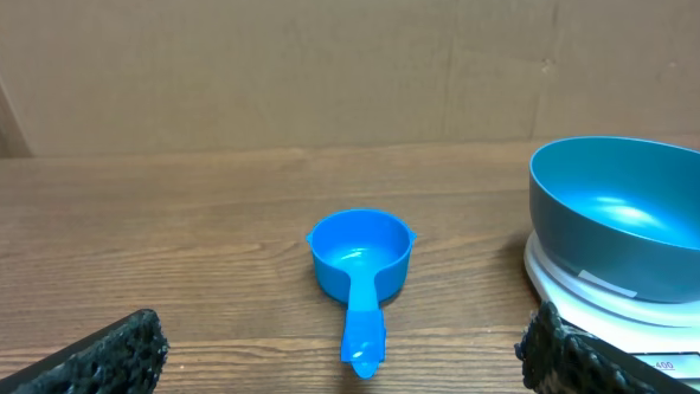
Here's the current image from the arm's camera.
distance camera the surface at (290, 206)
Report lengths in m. The depth is 0.463 m.
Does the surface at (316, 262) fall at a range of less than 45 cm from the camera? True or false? true
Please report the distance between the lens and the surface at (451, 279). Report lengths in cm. I'd say 34.7 cm.
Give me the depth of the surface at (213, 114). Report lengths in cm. Maybe 58.8 cm.
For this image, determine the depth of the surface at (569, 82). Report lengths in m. Looks like 0.582 m.
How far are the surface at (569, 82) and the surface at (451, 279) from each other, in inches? Close to 16.6 in.
